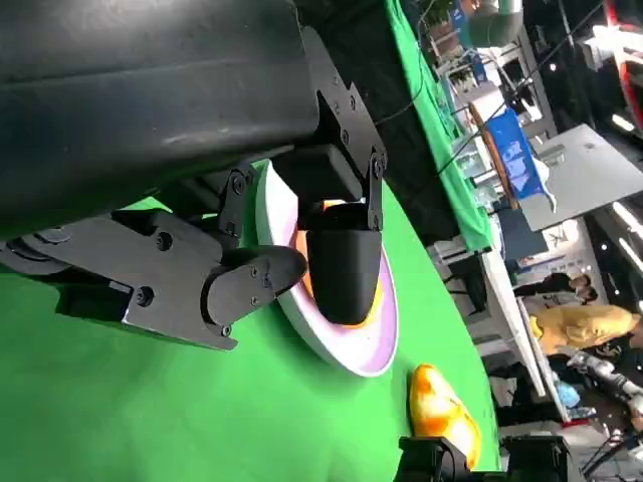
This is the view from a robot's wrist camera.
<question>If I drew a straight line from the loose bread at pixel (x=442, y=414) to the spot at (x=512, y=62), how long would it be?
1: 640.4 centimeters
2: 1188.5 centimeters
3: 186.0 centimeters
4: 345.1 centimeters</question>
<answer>1: 640.4 centimeters</answer>
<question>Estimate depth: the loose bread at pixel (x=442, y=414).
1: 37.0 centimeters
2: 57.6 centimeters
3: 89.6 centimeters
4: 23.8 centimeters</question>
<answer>1: 37.0 centimeters</answer>
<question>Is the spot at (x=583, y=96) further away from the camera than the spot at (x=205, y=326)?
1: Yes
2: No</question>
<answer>1: Yes</answer>
